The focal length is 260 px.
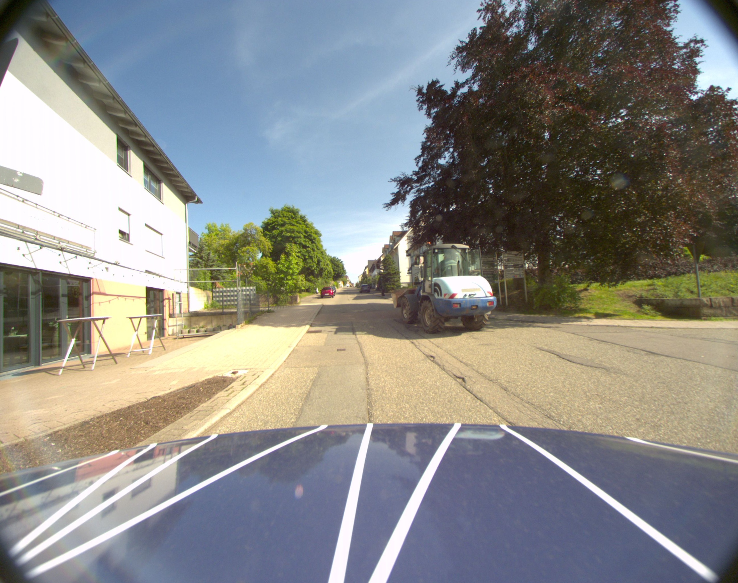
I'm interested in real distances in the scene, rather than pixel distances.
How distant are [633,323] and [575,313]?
1829 mm

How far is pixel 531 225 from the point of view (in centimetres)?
993

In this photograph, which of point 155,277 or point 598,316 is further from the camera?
point 155,277

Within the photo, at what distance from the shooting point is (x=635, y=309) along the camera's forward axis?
10.7 meters

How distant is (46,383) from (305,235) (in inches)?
993

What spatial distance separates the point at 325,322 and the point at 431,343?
598cm

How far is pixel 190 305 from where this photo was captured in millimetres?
16801

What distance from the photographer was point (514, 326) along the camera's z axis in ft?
31.2

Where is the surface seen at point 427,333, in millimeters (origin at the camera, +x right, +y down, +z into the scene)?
(1691, 1164, 7707)

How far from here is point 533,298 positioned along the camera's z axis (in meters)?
11.5

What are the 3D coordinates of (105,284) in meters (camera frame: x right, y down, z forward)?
(-9.23, -0.35, 9.01)

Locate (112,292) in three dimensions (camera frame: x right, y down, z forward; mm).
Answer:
(-9325, -68, 9382)

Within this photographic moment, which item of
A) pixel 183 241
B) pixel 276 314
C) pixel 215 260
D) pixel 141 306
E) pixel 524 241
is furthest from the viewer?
pixel 215 260

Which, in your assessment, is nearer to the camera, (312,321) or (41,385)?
(41,385)

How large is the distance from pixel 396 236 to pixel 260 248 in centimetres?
2661

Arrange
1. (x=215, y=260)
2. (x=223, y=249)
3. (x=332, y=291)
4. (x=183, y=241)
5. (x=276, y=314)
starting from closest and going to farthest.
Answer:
(x=276, y=314), (x=183, y=241), (x=215, y=260), (x=223, y=249), (x=332, y=291)

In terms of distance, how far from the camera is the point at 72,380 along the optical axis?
215 inches

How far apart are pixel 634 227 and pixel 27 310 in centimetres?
1771

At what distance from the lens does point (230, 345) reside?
25.0 ft

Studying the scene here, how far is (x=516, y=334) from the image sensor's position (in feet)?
26.0

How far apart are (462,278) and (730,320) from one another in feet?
32.6

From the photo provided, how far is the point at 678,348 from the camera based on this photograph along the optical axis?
19.3 feet

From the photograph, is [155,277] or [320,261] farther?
[320,261]
